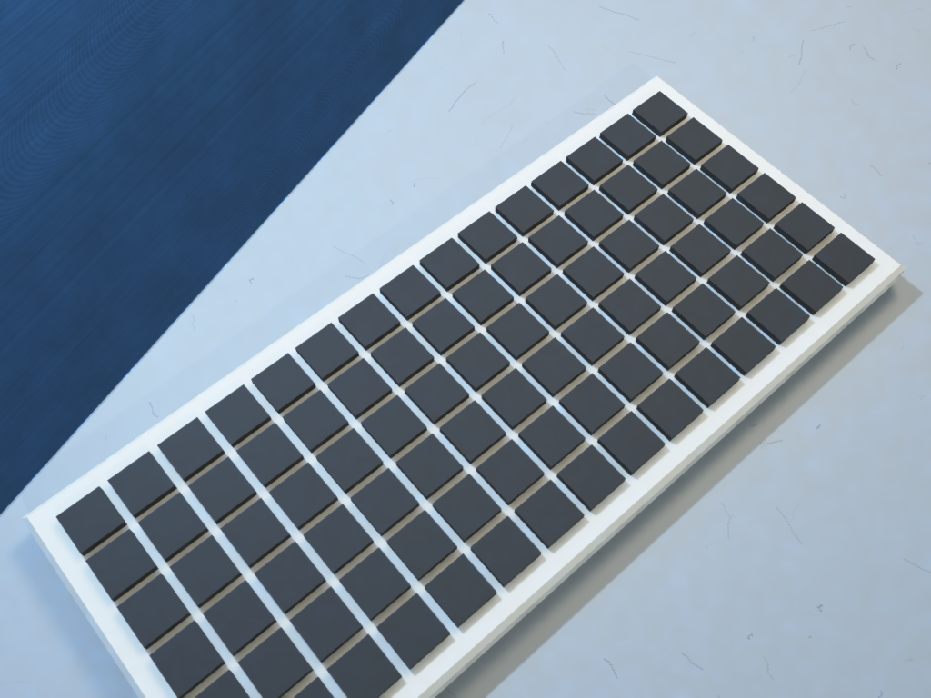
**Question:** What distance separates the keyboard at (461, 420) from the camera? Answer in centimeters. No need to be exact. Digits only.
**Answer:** 31

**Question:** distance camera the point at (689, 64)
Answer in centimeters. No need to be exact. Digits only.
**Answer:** 41

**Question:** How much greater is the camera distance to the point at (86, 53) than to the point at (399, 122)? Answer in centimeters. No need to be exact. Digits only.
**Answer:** 20

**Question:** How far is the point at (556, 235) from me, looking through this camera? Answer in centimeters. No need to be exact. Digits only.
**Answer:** 35

